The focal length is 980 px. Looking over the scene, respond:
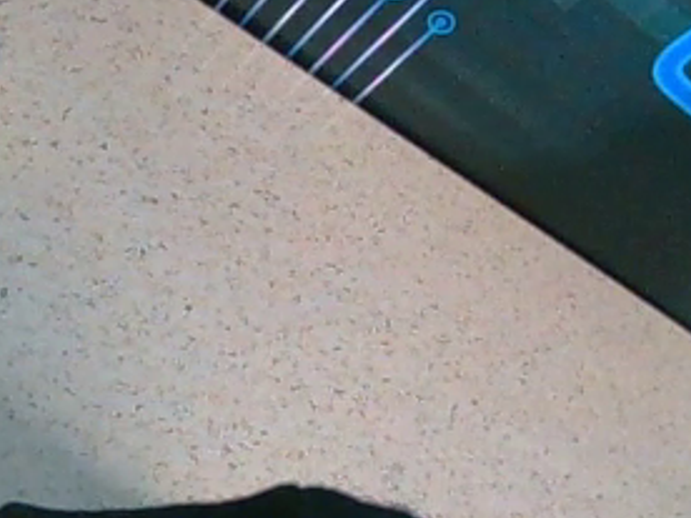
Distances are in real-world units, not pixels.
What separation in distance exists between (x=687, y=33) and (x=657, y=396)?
27.0 cm

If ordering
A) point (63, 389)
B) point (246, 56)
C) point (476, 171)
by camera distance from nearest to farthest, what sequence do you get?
1. point (63, 389)
2. point (246, 56)
3. point (476, 171)

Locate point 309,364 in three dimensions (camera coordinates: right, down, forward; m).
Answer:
(-0.020, 0.056, 0.527)

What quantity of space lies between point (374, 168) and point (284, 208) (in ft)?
0.290

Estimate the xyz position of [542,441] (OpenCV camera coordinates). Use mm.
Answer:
(123, 114, 613)

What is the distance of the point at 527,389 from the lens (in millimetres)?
626

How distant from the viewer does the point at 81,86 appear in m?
0.515

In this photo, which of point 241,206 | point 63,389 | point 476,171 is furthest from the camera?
point 476,171

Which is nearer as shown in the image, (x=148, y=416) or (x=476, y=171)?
(x=148, y=416)

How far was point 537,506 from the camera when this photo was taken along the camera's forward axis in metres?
0.584

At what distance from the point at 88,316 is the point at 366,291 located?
0.585 feet

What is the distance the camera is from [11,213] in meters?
0.457

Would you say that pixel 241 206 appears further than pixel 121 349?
Yes

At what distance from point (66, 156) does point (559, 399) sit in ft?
1.146

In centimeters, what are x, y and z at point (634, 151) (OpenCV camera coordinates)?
(19.1, -7.1, 64.6)

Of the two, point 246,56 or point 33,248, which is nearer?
point 33,248

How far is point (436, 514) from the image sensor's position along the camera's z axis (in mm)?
534

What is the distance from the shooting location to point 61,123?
1.632 ft

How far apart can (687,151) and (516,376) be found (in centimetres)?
18.6

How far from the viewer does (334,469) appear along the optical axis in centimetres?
50.7

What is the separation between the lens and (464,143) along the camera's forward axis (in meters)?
0.664

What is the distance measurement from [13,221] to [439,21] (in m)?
0.283

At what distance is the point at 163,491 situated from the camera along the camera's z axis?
0.444 meters
